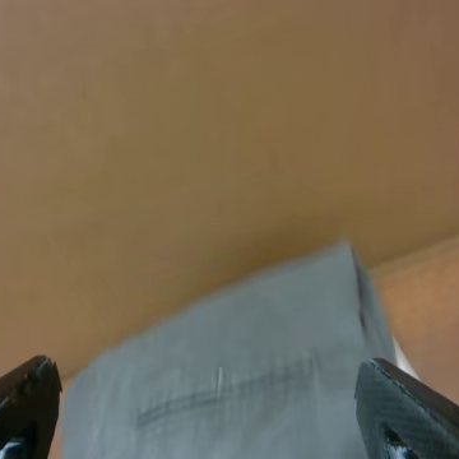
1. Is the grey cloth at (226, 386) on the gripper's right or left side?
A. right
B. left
A. right
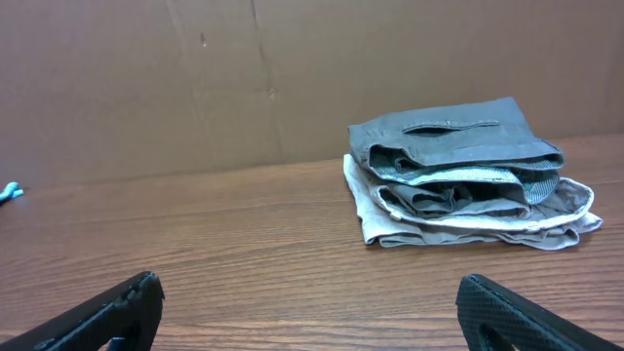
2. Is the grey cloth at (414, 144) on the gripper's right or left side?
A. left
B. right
B. right
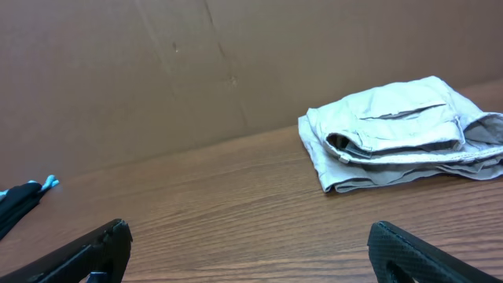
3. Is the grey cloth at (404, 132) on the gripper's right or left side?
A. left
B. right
B. right
